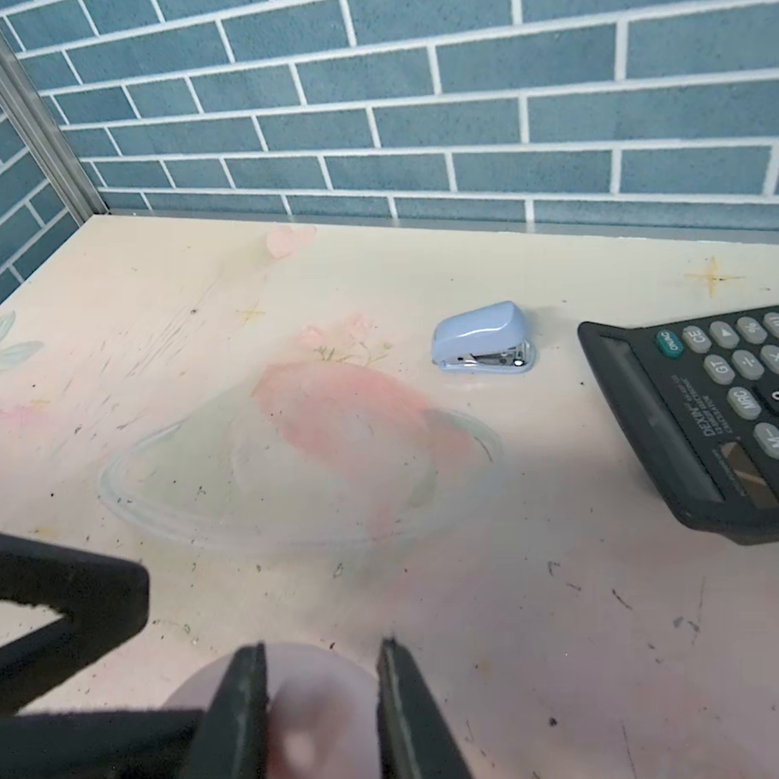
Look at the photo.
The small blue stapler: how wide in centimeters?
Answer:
About 5.7cm
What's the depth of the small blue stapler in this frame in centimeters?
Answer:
About 35.9cm
